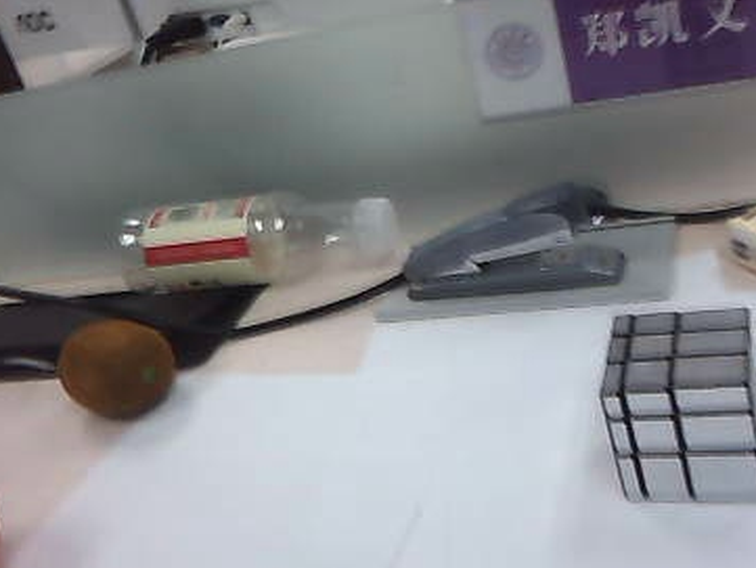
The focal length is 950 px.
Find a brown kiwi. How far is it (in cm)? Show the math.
Position in the image: (118, 367)
Opposite edges: (65, 341), (166, 392)
Apparent size = sqrt((166 - 65)^2 + (392 - 341)^2) = 113 px
Real size: about 6.9 cm
Distance from the camera = focal length * real size / apparent size = 950 * 6.9 / 113 = 58.0 cm
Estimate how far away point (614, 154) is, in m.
0.61
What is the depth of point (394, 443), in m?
0.48
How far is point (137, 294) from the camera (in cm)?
72.1
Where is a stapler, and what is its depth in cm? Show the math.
Position in the image: (537, 244)
Opposite edges: (411, 251), (596, 233)
Apparent size = sqrt((596 - 411)^2 + (251 - 233)^2) = 186 px
Real size: about 11.9 cm
Distance from the camera = focal length * real size / apparent size = 950 * 11.9 / 186 = 60.8 cm
